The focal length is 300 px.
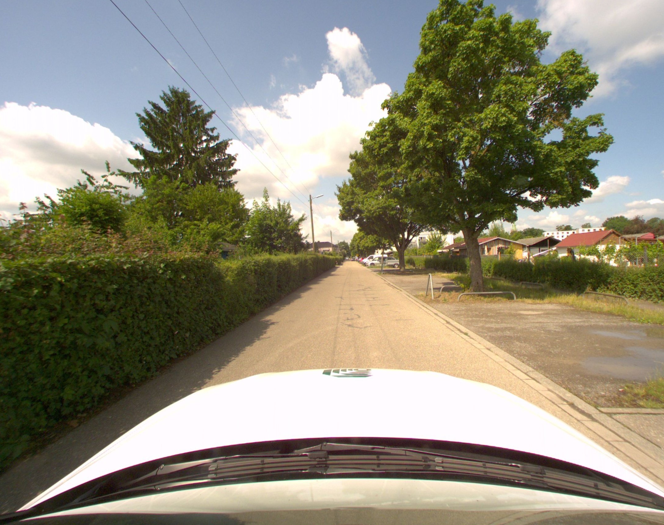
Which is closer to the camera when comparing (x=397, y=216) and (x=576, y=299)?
(x=576, y=299)

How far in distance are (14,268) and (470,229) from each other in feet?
34.6

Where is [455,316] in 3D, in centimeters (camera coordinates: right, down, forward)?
(313, 133, 741)

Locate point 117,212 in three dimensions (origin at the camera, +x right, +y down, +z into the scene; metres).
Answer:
(-7.00, -1.60, 9.98)

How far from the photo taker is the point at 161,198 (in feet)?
77.2

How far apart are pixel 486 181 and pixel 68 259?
9.65 metres

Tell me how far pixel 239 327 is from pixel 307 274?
12675 millimetres

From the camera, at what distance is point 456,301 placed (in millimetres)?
9448

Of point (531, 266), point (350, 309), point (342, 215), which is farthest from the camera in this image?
point (342, 215)

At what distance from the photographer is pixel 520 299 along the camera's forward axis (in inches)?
368

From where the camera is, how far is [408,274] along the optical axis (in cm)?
2321

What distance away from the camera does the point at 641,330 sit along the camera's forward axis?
5509 mm

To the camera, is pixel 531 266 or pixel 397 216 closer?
pixel 531 266

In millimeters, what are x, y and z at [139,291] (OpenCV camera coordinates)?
(-2440, 364, 3897)

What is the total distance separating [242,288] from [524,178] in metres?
9.50

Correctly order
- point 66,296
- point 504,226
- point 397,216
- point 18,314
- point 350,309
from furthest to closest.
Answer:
point 504,226 → point 397,216 → point 350,309 → point 66,296 → point 18,314

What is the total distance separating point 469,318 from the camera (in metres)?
7.07

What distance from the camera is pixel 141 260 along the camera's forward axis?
3.97 m

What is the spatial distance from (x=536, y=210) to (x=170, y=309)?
375 inches

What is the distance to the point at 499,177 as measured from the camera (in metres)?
9.32

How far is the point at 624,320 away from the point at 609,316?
0.64 m

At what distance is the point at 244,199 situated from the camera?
24.4 m

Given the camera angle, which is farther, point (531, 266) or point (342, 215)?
point (342, 215)
